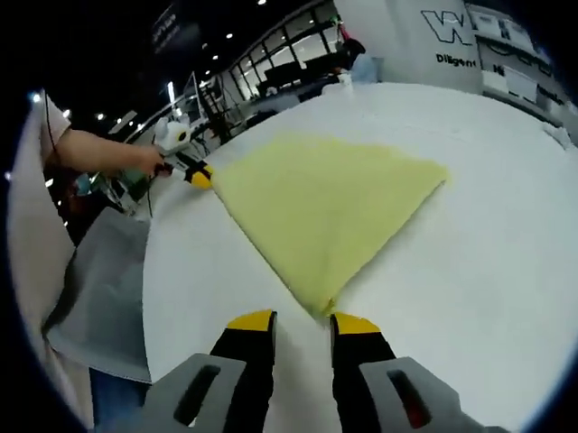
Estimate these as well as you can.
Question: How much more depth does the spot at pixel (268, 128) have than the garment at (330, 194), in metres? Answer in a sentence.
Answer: Measured from the camera, the spot at pixel (268, 128) sits behind the garment at (330, 194) by 0.363 m.

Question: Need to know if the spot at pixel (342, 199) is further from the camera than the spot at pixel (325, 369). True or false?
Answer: True

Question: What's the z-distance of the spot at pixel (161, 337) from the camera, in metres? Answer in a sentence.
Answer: Measured from the camera, the spot at pixel (161, 337) is 0.156 m away.

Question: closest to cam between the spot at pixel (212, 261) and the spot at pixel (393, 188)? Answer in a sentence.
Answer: Of the spot at pixel (393, 188) and the spot at pixel (212, 261), the one nearer the lens is the spot at pixel (393, 188).

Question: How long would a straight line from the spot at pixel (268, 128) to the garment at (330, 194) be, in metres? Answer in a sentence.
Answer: In the real scene, the spot at pixel (268, 128) and the garment at (330, 194) are separated by 0.484 m, point to point.

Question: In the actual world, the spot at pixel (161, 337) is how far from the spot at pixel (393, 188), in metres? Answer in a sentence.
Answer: A straight line from the spot at pixel (161, 337) to the spot at pixel (393, 188) would be 0.318 m long.

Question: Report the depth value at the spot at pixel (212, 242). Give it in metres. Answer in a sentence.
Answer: Seen from the camera, the spot at pixel (212, 242) lies at a depth of 0.240 m.

